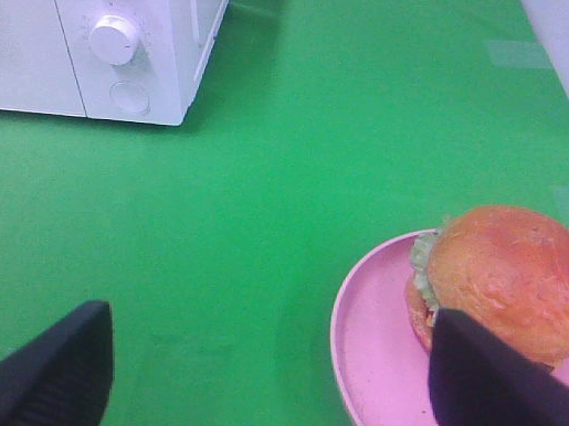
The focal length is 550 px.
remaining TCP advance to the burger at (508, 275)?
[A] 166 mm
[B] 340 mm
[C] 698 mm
[A]
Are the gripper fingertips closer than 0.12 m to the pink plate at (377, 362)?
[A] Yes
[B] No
[B]
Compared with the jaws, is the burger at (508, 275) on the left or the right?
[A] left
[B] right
[B]
